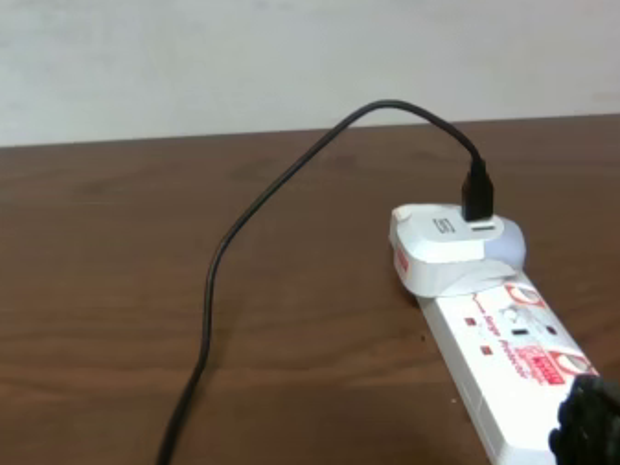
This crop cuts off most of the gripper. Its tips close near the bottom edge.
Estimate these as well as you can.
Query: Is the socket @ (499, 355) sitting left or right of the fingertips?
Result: Right
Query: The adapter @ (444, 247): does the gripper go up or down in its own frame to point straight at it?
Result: Down
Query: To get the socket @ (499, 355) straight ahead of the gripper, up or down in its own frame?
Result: Down
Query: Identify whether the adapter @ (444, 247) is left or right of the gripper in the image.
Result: Right
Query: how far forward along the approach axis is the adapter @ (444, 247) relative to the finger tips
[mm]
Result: 224 mm
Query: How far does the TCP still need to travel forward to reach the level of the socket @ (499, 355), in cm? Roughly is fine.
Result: 17 cm
